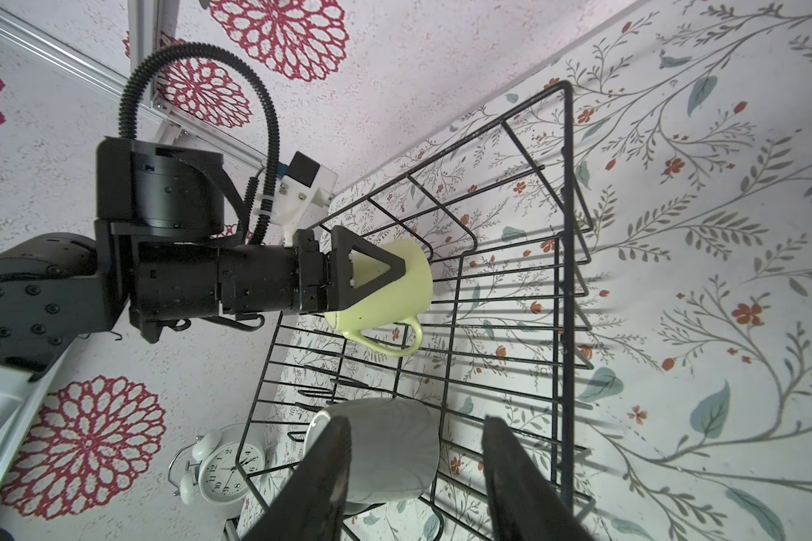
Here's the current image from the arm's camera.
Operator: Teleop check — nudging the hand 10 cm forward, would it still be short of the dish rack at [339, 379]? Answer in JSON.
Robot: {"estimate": true}
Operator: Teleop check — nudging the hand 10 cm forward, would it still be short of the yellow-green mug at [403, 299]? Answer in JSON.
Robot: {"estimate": true}
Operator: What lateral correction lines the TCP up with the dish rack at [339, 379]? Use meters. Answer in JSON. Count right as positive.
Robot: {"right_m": -0.122}
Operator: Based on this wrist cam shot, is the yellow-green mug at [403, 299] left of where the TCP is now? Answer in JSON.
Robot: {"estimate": true}
